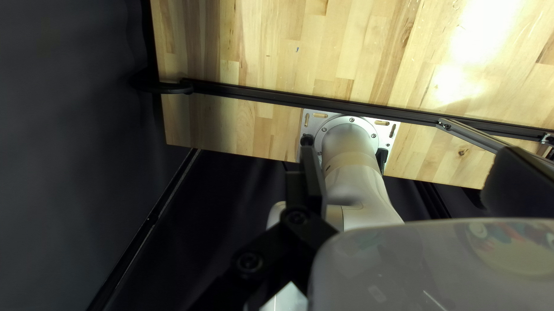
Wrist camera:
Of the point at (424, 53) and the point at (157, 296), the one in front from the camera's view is the point at (424, 53).
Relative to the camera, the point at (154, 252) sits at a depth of 73.4 cm.
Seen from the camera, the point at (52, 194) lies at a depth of 47.5 cm.
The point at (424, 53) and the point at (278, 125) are 29.0 cm apart.
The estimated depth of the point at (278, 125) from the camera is 62.3 cm.
